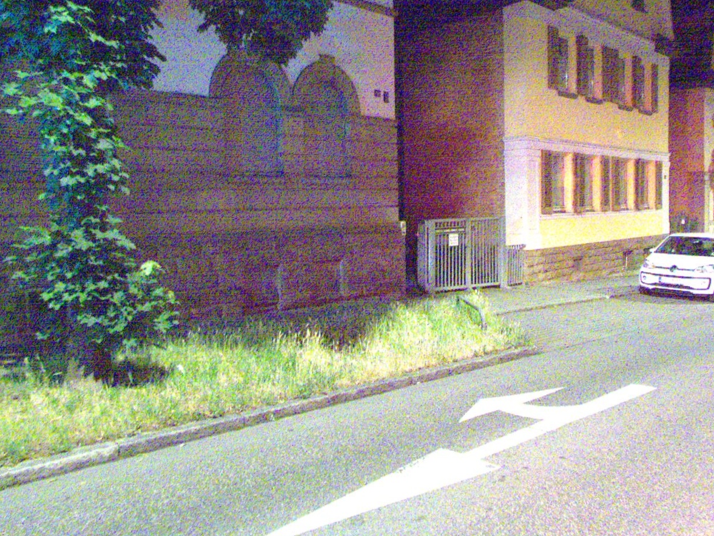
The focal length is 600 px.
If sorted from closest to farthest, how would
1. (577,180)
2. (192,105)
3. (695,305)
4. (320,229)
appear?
(192,105) → (320,229) → (695,305) → (577,180)

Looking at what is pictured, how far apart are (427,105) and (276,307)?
932cm

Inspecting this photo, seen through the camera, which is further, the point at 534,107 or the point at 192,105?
the point at 534,107

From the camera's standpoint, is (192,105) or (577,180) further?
(577,180)

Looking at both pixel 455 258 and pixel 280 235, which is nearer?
pixel 280 235

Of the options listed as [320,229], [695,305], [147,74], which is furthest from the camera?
[695,305]

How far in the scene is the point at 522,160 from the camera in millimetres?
15061

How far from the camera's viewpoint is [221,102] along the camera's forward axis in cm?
861

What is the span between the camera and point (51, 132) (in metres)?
4.38

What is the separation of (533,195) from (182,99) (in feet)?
31.9

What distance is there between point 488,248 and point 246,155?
27.8 feet

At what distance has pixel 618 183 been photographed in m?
18.3

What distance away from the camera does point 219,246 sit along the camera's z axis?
8672 mm

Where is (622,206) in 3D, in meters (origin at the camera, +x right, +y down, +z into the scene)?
(7.83, -1.81, 18.59)

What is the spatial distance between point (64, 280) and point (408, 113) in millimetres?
13933

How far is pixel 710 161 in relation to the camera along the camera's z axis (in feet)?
79.6

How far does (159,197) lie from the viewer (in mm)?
8025

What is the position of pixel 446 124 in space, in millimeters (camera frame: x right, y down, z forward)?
(2412, -3767, 16487)

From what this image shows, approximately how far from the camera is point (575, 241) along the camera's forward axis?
660 inches

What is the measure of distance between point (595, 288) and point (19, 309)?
12.5 m

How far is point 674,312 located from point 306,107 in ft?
25.4

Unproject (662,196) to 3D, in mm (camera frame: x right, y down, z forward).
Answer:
(10022, -2322, 20781)

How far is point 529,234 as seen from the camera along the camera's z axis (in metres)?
15.1
